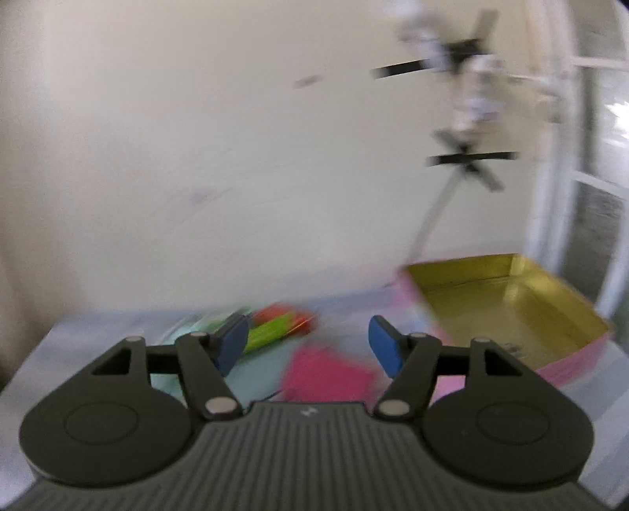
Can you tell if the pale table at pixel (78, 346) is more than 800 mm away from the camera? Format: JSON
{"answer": false}
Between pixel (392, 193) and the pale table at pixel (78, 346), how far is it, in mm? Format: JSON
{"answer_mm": 649}
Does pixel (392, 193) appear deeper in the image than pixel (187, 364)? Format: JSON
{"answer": true}
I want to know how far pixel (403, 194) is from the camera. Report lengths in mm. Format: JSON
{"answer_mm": 478}
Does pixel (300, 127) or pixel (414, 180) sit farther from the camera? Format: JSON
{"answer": "pixel (414, 180)"}
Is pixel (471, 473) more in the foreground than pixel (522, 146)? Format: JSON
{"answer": true}
